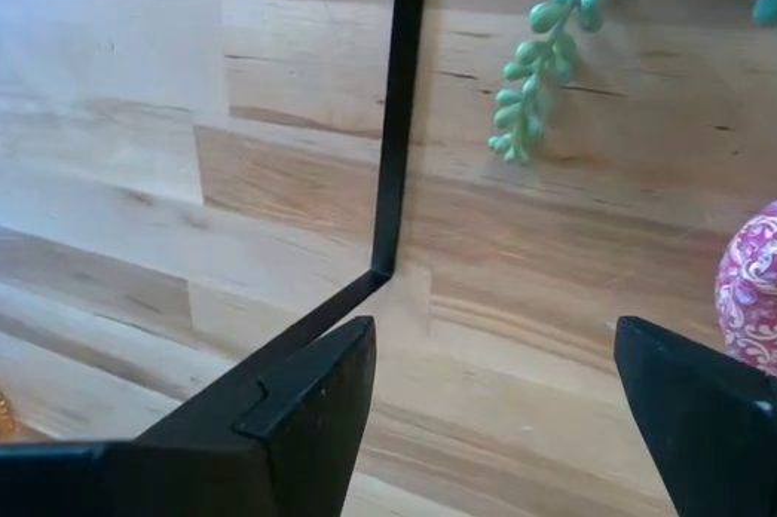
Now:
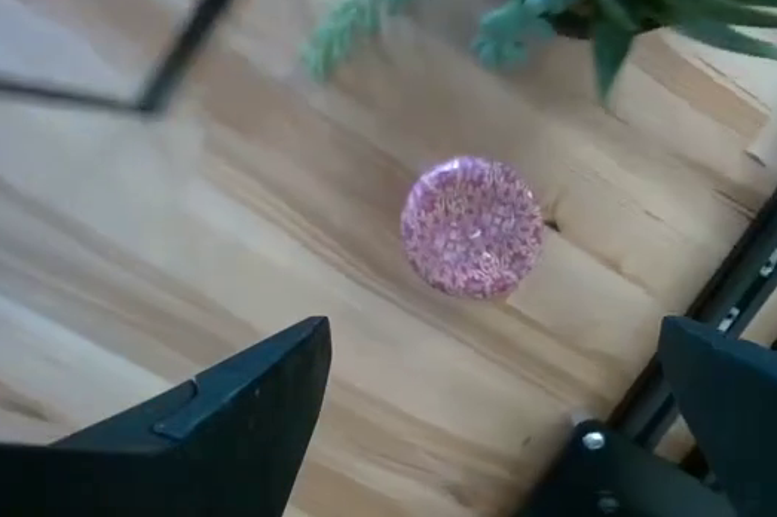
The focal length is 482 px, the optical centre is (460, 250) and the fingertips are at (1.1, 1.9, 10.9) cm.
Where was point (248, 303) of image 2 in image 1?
[550, 440]
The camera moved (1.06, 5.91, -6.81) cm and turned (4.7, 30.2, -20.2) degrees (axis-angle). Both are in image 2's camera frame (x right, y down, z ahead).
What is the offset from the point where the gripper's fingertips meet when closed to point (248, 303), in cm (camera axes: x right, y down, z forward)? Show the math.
Match in image 1: (550, 440)
Lens distortion: small
Corrected for the turn = (550, 440) rotated by (-4.7, -30.2, 20.2) degrees = (201, 479)
Disparity in y = 479 − 303 = 176 px
Pixels from centre = 479 − 250 = 229 px
Depth = (focal length × move down − pixels from centre × move ahead) / disparity = (482 × 5.91 − 229 × (-6.81)) / 176 = (2848.62 − (-1559.49)) / 176 = 4408.11 / 176 = 25.0 cm
Right of the camera = (x − centre x) × depth / focal length = (248 − 460) × 25.0 / 482 = -11.0 cm
Down from the camera = (y − centre y) × depth / focal length = (303 − 250) × 25.0 / 482 = 2.7 cm
From the fingertips = (right, down, depth) − fingertips = (-11.0, 2.7, 25.0) − (1.1, 1.9, 10.9) = (-12.1, 0.8, 14.1) cm
Between the fingers? no
